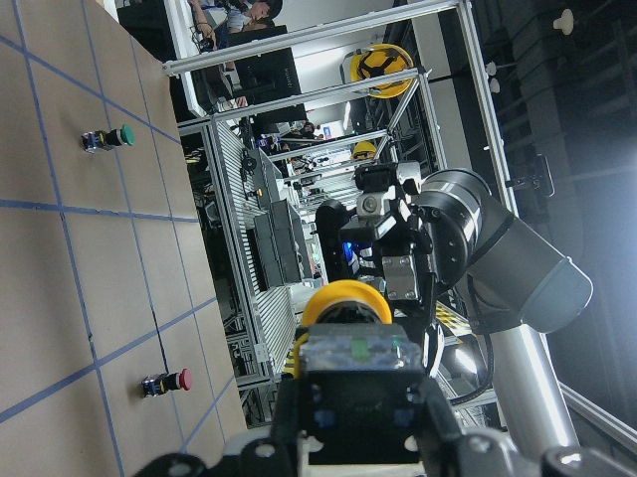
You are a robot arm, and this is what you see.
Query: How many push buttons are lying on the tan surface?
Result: Two push buttons
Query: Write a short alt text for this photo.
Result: A robot arm beside a tan surface with a green and a red push button on it, with metal frames and yellow hard hats behind.
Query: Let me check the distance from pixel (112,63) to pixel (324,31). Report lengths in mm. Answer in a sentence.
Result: Between pixel (112,63) and pixel (324,31), the distance is 637 mm.
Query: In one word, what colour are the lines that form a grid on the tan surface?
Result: Blue
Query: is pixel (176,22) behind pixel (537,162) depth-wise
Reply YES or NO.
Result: YES
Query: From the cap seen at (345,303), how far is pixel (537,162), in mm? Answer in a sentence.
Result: A straight line from the cap seen at (345,303) to pixel (537,162) would be 1304 mm long.
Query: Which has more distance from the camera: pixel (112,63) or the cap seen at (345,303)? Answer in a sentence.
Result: In terms of distance to the camera, between the cap seen at (345,303) and pixel (112,63) the larger belongs to pixel (112,63).
